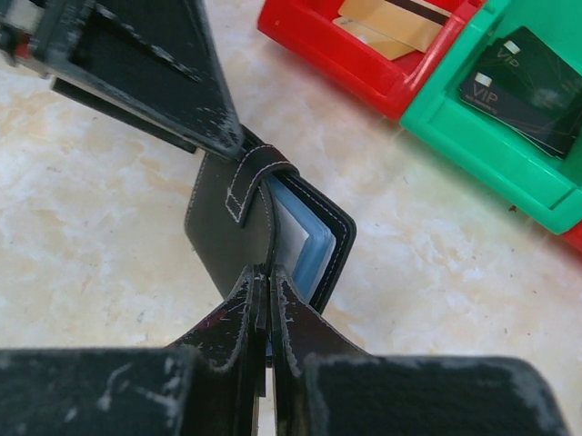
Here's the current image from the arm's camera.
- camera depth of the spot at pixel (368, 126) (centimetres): 28.7
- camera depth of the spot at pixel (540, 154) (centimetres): 29.0
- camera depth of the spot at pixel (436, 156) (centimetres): 28.5
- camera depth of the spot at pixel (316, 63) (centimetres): 26.7
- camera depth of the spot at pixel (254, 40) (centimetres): 30.3
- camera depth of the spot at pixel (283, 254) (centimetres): 15.8
